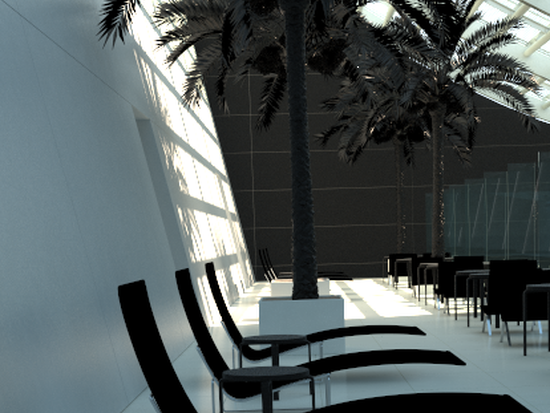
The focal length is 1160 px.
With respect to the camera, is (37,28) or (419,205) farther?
(419,205)

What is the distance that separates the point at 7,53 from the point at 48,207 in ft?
3.79

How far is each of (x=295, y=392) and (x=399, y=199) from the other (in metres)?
25.7

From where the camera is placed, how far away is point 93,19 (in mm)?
14513

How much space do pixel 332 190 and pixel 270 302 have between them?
25373 millimetres

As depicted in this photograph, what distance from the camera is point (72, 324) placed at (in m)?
8.38

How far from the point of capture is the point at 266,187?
38.8 meters

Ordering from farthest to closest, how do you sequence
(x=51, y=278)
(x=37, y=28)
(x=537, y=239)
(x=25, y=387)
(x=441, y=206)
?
1. (x=441, y=206)
2. (x=537, y=239)
3. (x=37, y=28)
4. (x=51, y=278)
5. (x=25, y=387)

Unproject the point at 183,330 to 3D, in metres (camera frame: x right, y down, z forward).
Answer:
(-1.18, 1.60, 15.01)

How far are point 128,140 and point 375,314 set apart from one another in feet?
23.9

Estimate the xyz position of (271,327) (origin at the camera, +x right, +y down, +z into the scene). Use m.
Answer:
(-0.04, 1.41, 13.47)

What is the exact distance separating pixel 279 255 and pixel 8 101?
30426 millimetres

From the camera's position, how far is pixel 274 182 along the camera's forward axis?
127ft

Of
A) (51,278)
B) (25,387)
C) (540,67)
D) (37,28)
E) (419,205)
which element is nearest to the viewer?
(25,387)

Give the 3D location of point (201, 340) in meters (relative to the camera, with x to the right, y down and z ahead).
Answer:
(-0.53, 0.97, 8.33)

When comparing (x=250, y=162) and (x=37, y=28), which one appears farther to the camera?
(x=250, y=162)

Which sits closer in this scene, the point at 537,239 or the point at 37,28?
the point at 37,28

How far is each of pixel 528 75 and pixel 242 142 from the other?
1360 centimetres

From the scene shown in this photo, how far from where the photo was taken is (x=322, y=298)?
1426 centimetres

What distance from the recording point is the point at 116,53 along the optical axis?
15.9m

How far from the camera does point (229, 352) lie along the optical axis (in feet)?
46.2

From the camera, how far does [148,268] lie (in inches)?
520

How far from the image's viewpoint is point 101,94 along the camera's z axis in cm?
1336
